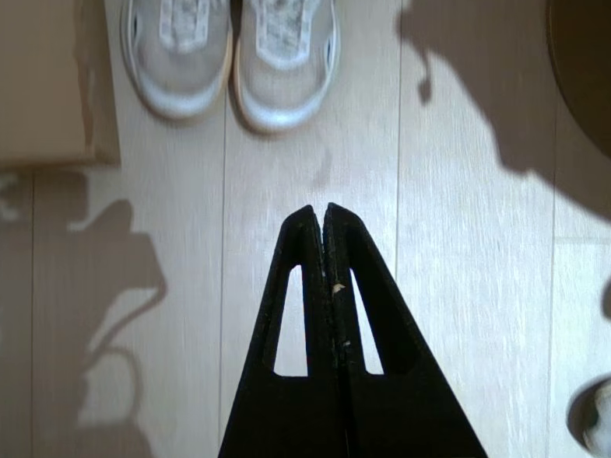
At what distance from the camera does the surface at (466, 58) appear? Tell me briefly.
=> In this image, the depth of the surface at (466, 58) is roughly 0.663 m.
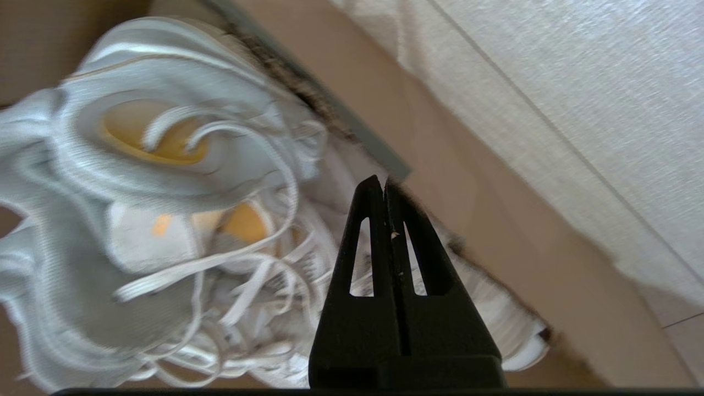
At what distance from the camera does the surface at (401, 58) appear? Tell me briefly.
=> In this image, the depth of the surface at (401, 58) is roughly 0.219 m.
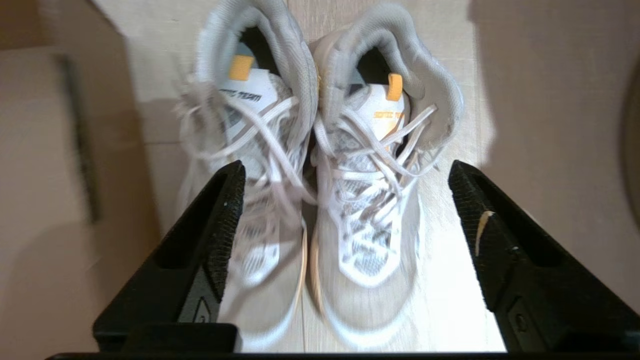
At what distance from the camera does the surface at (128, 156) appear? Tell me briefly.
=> In this image, the depth of the surface at (128, 156) is roughly 0.311 m.
